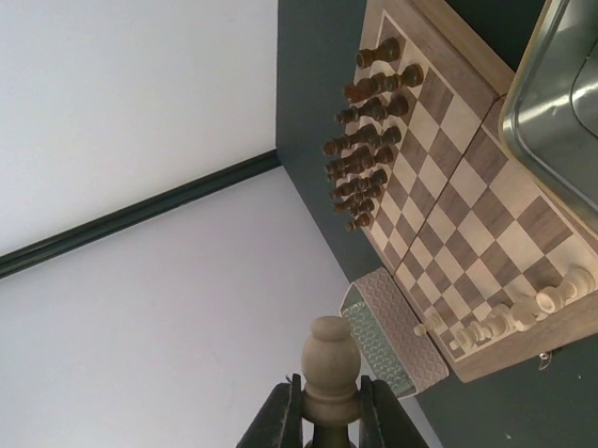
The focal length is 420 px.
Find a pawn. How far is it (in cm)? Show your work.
Position in the image: (388, 52)
Edge pixels: (356, 61), (399, 46)
Size in pixels = sqrt((399 - 356)^2 + (61 - 46)^2) = 46 px
Physical size: about 3.4 cm
Distance = focal length * physical size / size in pixels = 420 * 3.4 / 46 = 31.0 cm
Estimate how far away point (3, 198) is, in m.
0.66
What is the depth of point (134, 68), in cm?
56.4
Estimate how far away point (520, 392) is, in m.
0.41
